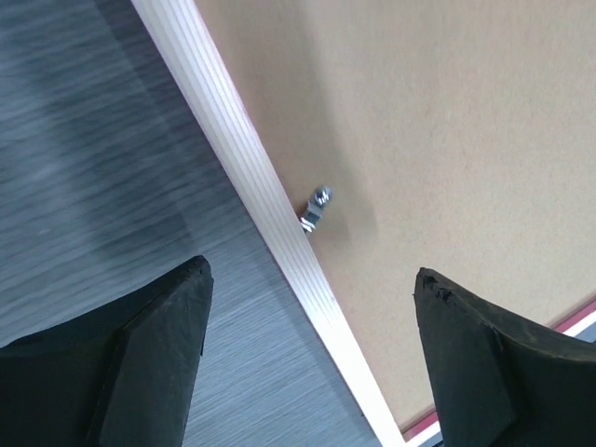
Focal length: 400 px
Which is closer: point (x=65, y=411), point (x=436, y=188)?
Point (x=65, y=411).
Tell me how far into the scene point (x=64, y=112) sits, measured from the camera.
Roughly 4.8 in.
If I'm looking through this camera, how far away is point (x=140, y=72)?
Roughly 4.9 in.
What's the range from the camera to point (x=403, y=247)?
Roughly 7.8 in.
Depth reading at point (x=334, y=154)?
Roughly 6.3 in.
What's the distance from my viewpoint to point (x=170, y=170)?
Roughly 5.6 in.
